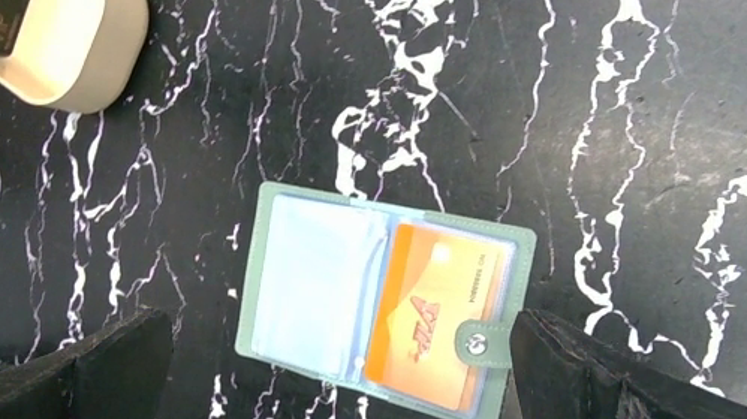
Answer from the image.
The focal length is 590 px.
[request] Is the orange card @ column 439, row 316 leftward or rightward of the gripper?
[reply] right
[request] What is the projected distance from the fingertips to the orange card @ column 439, row 316 along the approach direction?
[reply] 8.3 cm
